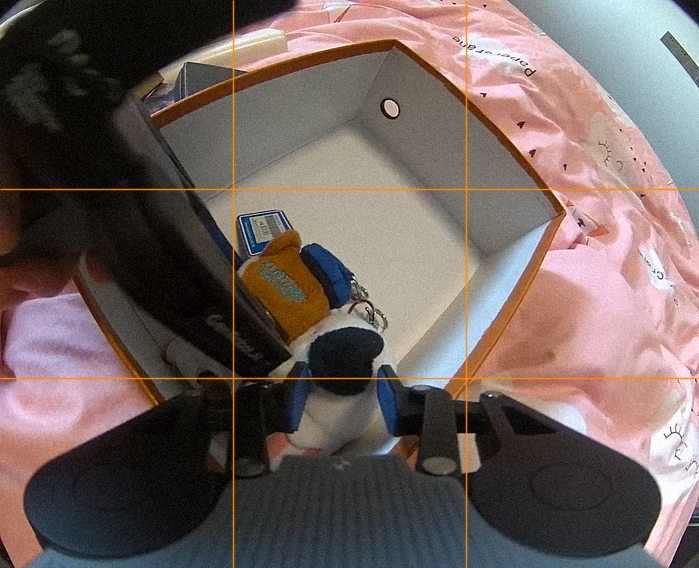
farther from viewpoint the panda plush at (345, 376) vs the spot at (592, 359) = The spot at (592, 359)
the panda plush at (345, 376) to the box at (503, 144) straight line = 0.226 m
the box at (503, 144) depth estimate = 0.232 m
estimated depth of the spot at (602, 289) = 0.259 m
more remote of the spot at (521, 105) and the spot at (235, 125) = The spot at (521, 105)
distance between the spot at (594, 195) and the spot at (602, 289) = 0.238 m
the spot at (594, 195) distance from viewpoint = 0.389 m
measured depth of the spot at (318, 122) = 0.281 m
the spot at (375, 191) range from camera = 0.317 m
